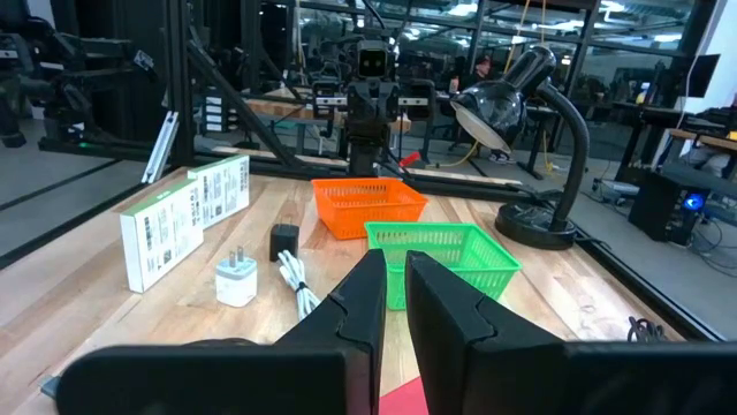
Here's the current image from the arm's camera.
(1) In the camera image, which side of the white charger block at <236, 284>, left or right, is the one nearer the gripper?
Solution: right
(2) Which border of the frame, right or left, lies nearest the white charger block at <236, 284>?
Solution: left
